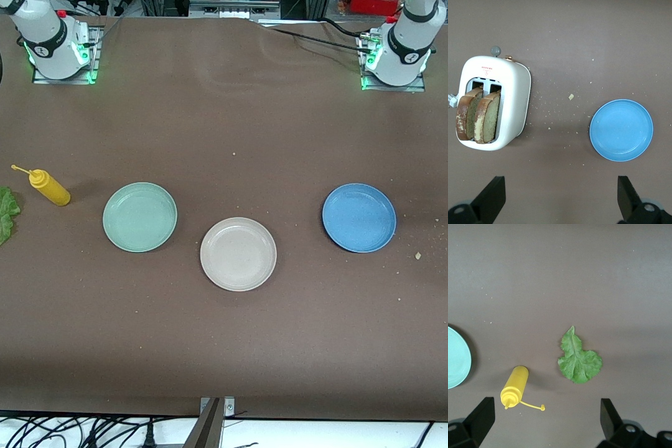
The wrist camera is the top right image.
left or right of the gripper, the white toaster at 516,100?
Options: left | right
left
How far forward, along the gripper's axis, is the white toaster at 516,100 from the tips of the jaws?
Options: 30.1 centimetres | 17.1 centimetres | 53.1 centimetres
30.1 centimetres
